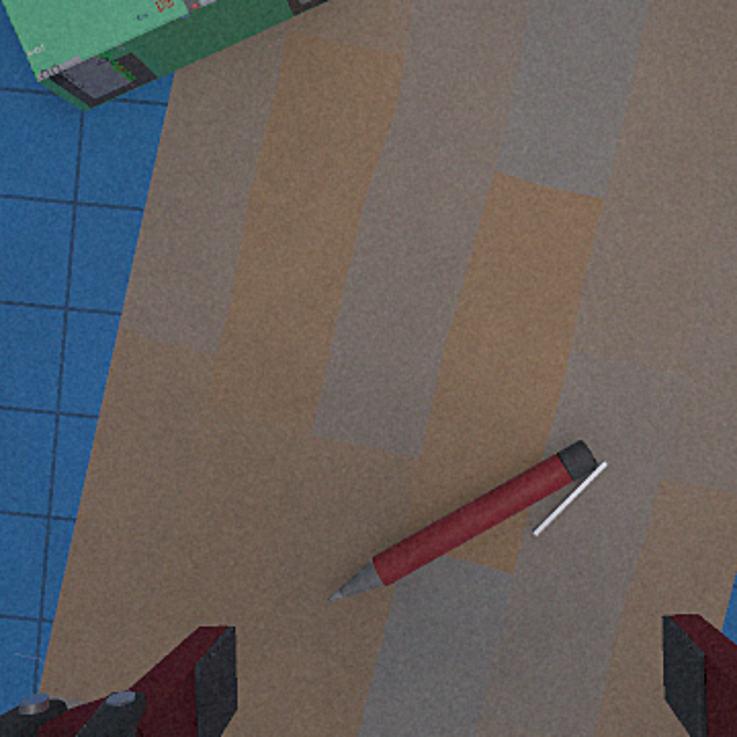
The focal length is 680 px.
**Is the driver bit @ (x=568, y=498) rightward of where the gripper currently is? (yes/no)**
yes

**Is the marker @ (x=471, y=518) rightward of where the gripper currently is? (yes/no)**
yes

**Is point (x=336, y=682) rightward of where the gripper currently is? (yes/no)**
no

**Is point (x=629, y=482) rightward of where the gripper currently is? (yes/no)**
yes

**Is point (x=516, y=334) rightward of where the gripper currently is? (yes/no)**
yes

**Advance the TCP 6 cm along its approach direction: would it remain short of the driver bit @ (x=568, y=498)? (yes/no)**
yes

